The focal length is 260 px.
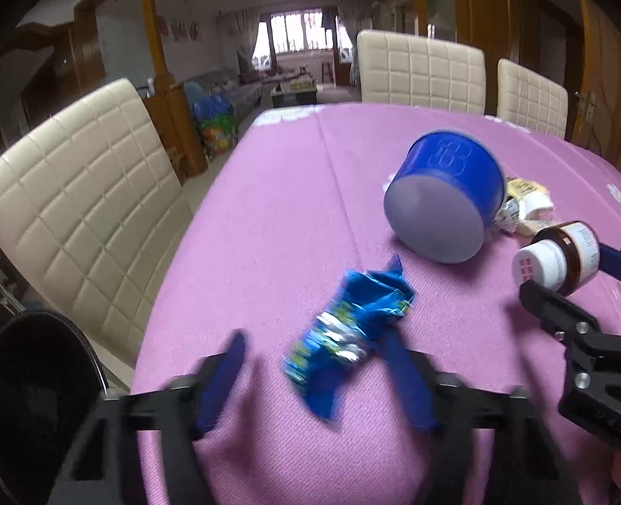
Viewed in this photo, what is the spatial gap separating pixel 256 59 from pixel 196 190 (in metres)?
4.492

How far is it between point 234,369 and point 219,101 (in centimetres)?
276.5

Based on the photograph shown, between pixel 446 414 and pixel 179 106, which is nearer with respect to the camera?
pixel 446 414

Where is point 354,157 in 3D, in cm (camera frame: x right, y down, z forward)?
(5.3, -11.9, 29.9)

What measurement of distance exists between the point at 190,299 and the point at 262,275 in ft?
0.187

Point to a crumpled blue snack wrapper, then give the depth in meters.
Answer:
(349, 335), 0.110 meters

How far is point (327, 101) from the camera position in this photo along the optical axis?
3.588m

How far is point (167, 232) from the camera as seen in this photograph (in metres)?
0.504

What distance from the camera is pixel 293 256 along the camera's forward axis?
189 mm

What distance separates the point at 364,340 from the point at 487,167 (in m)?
0.130

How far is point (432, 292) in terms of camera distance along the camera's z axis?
0.502 ft

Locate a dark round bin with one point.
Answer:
(37, 394)

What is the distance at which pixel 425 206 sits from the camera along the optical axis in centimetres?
14.2

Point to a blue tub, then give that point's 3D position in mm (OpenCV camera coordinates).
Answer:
(444, 198), at (75, -31, 128)

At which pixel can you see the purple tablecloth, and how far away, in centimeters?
(273,215), 22.6 centimeters

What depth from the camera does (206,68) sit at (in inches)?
140.15

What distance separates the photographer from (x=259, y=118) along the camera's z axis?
496 millimetres

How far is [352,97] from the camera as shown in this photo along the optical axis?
3.809m

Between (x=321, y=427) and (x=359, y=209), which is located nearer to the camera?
(x=321, y=427)

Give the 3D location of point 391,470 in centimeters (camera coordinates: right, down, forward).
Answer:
(3.8, 10.2, 8.3)

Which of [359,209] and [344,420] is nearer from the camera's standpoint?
[344,420]
